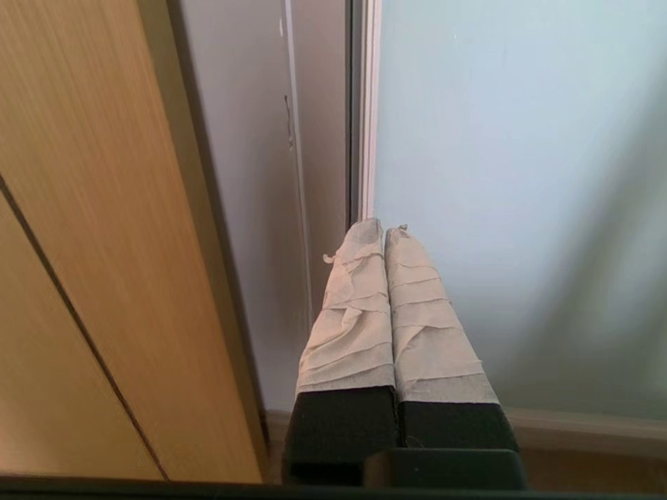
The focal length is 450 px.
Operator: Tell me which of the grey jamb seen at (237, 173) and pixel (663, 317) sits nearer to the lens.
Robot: The grey jamb seen at (237, 173).
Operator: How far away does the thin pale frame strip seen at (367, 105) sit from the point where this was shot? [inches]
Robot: 18.9 inches, roughly.
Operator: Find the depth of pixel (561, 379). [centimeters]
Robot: 77.9 centimeters, roughly.
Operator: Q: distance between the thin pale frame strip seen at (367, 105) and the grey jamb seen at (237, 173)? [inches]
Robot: Just about 6.9 inches.
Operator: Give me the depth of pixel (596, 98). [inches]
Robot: Roughly 18.9 inches from the viewpoint.
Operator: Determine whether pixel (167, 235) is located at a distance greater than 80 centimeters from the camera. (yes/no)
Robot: No
